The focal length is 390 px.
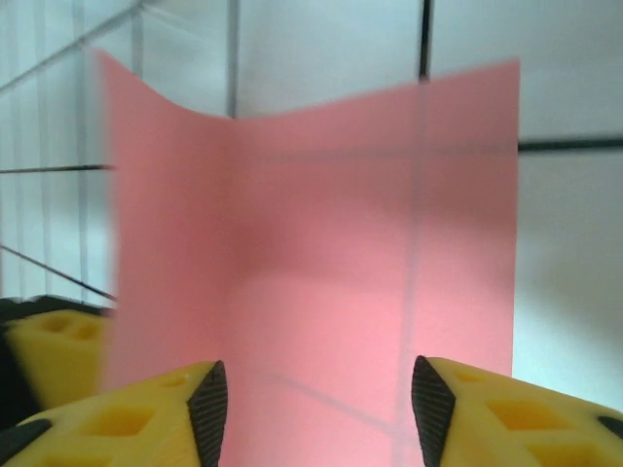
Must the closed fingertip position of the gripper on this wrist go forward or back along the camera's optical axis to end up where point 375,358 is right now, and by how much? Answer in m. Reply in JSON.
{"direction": "forward", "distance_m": 0.050}

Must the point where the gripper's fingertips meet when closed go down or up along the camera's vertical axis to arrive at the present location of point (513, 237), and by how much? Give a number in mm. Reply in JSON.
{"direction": "up", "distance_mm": 34}

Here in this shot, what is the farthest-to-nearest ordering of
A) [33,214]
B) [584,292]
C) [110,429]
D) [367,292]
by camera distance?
[33,214], [367,292], [584,292], [110,429]

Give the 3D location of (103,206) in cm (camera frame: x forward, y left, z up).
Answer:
(29.3, 15.9, 2.4)

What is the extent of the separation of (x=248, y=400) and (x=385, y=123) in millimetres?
147

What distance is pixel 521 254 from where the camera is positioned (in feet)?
0.357

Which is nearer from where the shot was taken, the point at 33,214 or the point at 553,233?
the point at 553,233

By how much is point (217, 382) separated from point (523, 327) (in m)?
0.086

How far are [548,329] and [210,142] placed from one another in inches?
6.53

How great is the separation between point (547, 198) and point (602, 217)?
0.013 meters

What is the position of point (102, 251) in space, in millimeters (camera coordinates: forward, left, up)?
(299, 163, -11)

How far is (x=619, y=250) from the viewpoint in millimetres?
94

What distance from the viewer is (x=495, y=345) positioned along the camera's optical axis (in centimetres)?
11.5

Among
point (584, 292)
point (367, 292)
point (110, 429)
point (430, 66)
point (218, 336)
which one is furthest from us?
point (218, 336)

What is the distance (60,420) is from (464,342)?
0.107m

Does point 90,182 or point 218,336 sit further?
point 90,182

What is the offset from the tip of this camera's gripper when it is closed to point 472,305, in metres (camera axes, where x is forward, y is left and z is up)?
(0.025, -0.048, 0.014)

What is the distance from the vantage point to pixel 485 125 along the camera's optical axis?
0.371 ft

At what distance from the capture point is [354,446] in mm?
151

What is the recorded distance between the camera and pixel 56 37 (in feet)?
1.111

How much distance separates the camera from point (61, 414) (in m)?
0.067

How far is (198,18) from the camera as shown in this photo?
20.2 centimetres

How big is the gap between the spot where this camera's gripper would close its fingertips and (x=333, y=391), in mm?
70

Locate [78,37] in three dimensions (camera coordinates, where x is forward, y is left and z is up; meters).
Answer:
(0.308, 0.188, 0.162)

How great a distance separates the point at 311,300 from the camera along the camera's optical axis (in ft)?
0.529

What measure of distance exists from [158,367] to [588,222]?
16.1 cm

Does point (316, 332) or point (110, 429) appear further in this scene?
point (316, 332)
